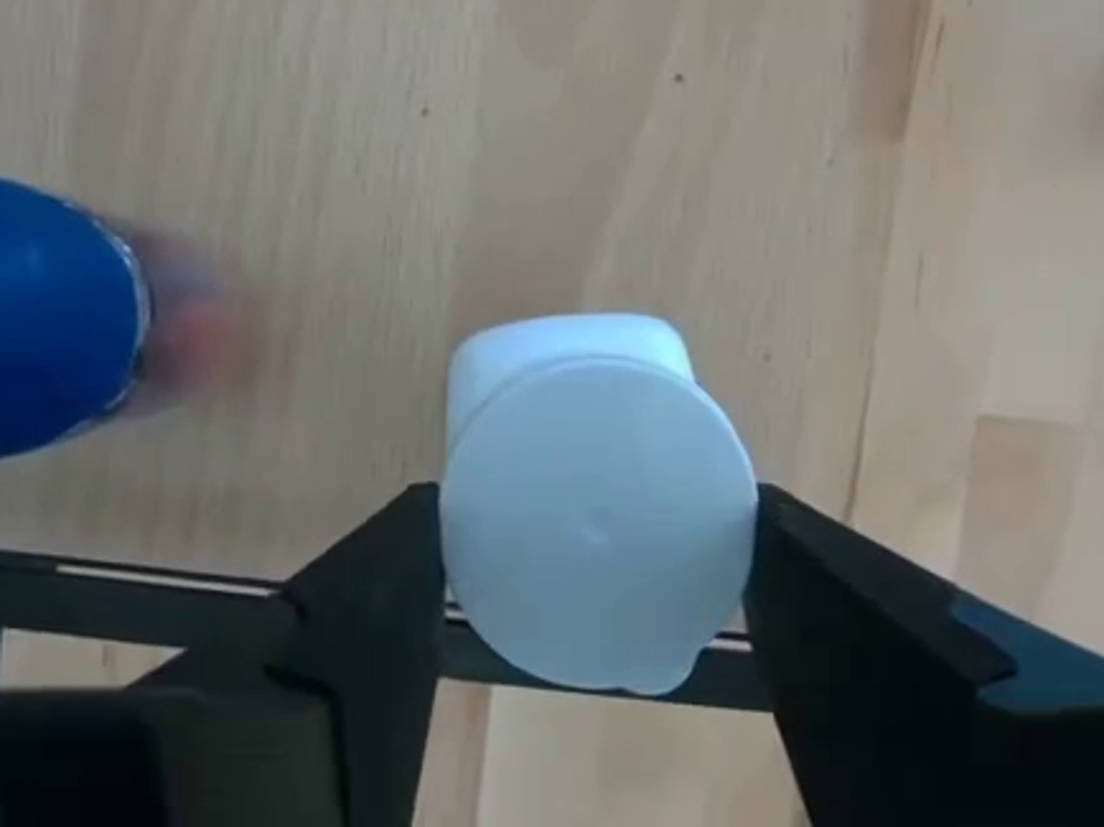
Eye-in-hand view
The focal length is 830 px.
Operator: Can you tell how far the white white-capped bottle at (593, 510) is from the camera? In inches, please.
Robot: 3.7 in or so.
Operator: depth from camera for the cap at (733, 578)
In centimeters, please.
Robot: 9.7 cm, roughly.
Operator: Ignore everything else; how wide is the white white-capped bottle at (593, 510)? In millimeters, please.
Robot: The white white-capped bottle at (593, 510): about 37 mm.
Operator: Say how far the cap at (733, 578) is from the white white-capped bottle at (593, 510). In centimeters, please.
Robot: Around 1.9 cm.
